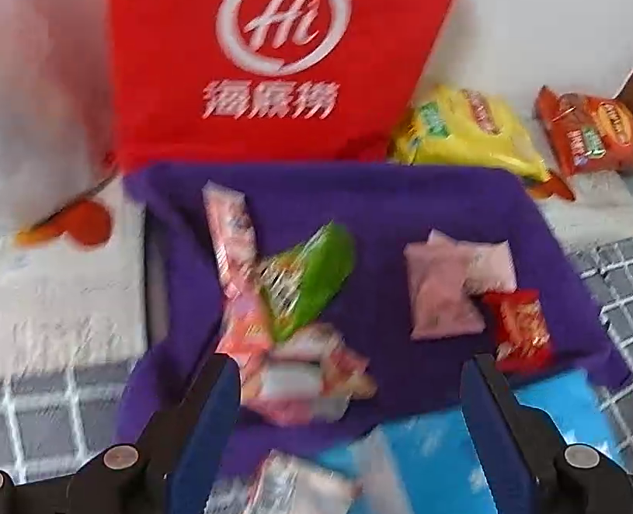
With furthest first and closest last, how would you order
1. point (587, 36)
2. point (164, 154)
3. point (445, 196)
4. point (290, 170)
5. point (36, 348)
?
point (587, 36), point (445, 196), point (290, 170), point (164, 154), point (36, 348)

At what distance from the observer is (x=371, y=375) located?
307 mm

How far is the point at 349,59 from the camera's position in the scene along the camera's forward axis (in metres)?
0.314

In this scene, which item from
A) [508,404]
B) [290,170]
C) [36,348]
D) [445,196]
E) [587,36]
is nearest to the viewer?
[508,404]

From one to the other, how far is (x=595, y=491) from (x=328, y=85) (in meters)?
0.314

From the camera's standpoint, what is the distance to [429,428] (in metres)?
0.235

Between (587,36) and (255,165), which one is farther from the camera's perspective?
(587,36)

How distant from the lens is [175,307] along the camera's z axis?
302mm

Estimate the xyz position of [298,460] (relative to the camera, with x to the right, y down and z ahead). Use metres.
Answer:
(-0.011, 0.116, 0.256)

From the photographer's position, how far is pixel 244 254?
0.315 metres

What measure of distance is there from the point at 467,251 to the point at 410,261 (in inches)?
1.95

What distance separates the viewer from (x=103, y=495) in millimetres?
65

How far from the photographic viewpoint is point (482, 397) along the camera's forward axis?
0.098 m

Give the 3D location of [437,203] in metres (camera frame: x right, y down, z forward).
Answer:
(0.106, -0.047, 0.410)

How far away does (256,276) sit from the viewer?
0.314 metres

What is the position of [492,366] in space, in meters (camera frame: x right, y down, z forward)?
(0.040, 0.025, 0.102)

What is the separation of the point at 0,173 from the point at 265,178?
19.7 cm

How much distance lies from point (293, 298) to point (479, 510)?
16.7 cm

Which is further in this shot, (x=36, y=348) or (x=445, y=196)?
(x=445, y=196)

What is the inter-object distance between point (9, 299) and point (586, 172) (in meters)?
0.625

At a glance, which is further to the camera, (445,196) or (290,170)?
(445,196)

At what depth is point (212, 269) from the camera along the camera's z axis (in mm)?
319

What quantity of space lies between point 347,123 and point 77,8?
0.244 m
